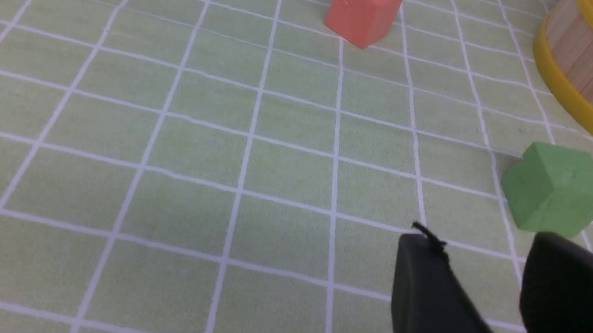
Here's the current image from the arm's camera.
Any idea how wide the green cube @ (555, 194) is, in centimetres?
around 5.4 cm
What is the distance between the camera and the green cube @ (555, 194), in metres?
around 0.266 m
